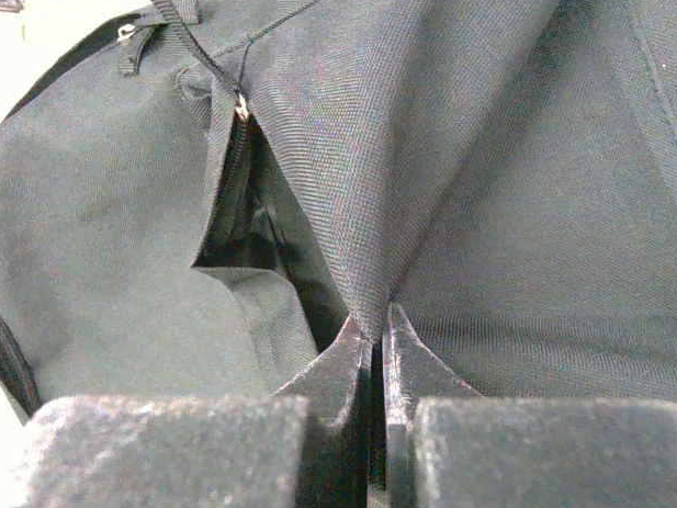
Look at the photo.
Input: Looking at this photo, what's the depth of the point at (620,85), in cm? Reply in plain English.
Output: The point at (620,85) has a depth from the camera of 19.2 centimeters.
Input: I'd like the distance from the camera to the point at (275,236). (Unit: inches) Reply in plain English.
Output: Seen from the camera, the point at (275,236) lies at a depth of 9.1 inches.
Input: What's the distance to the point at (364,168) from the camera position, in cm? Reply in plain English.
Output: The z-distance from the camera to the point at (364,168) is 14.5 centimeters.
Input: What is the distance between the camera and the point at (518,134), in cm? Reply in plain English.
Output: Looking through the camera, the point at (518,134) is about 20.3 centimeters away.
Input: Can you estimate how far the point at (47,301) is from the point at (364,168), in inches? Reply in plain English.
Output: Straight-line distance, the point at (364,168) to the point at (47,301): 8.7 inches.
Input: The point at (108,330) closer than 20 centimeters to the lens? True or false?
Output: false
